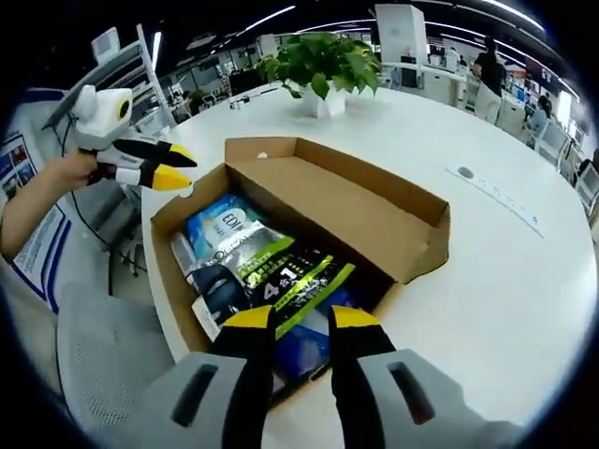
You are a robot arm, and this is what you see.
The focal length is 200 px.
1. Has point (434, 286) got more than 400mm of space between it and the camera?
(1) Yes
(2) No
2
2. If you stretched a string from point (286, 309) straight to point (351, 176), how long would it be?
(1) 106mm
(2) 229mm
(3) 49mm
2
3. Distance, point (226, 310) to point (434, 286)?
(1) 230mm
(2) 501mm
1
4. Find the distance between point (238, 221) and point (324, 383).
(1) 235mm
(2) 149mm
1
